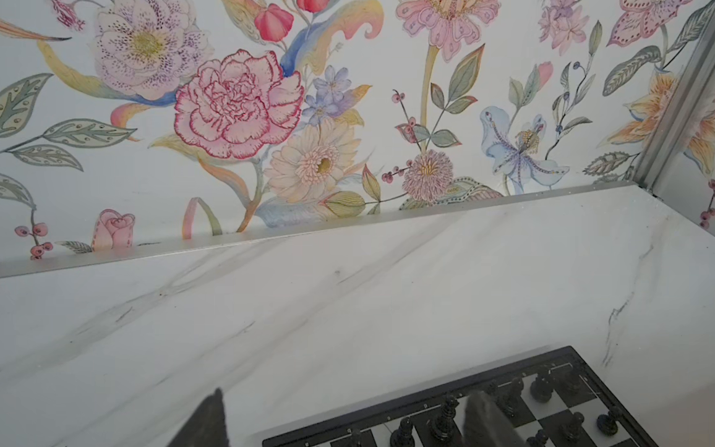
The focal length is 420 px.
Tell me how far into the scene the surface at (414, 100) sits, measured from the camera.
approximately 0.587 m
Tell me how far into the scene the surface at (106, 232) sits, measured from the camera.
approximately 0.526 m
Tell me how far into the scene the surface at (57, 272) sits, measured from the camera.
approximately 0.477 m
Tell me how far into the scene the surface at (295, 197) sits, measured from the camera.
approximately 0.600 m
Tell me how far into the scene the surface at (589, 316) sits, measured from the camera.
approximately 0.512 m
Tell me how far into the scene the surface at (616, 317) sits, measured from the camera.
approximately 0.517 m
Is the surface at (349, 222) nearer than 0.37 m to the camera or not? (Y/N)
N
